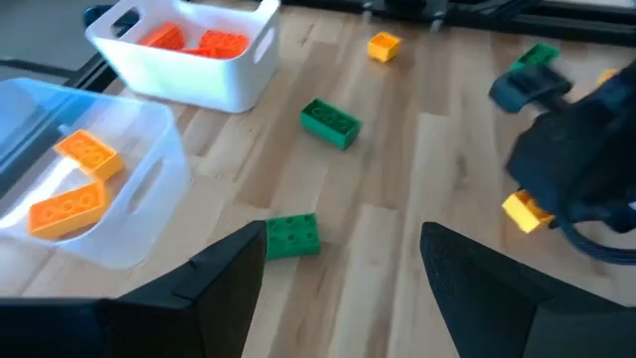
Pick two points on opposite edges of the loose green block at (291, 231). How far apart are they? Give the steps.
True span ~ 3.7 cm
Edges: (289, 215), (294, 257)
Span in pixels = sqrt((294 - 289)**2 + (257 - 215)**2) = 42 px
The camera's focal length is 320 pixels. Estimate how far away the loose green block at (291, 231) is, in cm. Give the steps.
Depth = focal length * true span / span in pixels = 320 * 3.7 / 42 = 28.2 cm
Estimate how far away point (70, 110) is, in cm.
33.7
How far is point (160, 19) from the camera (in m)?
0.439
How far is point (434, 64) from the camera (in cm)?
43.7
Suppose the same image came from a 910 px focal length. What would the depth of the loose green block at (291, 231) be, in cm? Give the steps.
Depth = focal length * true span / span in pixels = 910 * 3.7 / 42 = 80.2 cm
